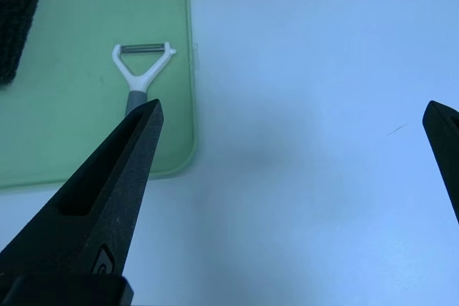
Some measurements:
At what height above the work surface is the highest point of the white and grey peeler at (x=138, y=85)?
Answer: 1.6 cm
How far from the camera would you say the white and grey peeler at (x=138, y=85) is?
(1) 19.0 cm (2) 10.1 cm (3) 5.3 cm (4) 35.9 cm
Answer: 4
